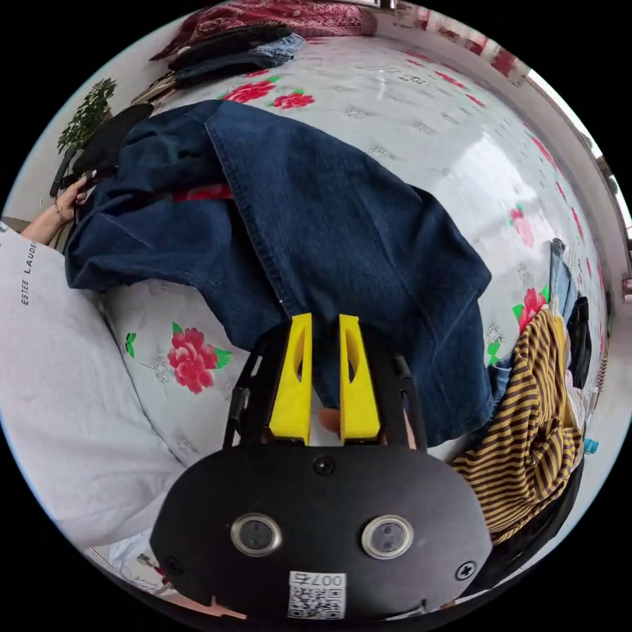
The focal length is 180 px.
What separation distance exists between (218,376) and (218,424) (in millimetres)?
67

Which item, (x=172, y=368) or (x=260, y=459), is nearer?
(x=260, y=459)

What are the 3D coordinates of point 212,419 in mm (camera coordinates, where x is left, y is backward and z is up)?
(136, -199, -127)

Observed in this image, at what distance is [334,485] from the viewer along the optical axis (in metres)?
0.039

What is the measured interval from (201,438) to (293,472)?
0.830 ft

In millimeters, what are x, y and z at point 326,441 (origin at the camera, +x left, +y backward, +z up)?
(-11, -193, -142)

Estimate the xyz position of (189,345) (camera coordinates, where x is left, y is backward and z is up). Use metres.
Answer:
(0.161, -0.199, -0.030)

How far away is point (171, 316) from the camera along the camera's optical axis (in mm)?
199

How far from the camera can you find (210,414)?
0.199 m

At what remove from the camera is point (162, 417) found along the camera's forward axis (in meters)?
0.202

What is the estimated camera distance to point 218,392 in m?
0.198

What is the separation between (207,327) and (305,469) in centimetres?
20.4

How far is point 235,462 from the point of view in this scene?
44mm

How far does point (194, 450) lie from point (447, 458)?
384 mm

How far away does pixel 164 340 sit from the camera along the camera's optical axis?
0.200m

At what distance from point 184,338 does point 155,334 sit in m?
0.059

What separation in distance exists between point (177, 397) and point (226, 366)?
10.4 centimetres

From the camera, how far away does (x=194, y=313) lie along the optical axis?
0.649 ft

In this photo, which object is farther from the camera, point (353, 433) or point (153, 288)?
point (153, 288)

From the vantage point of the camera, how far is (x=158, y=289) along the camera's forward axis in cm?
20.0

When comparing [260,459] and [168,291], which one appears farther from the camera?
[168,291]
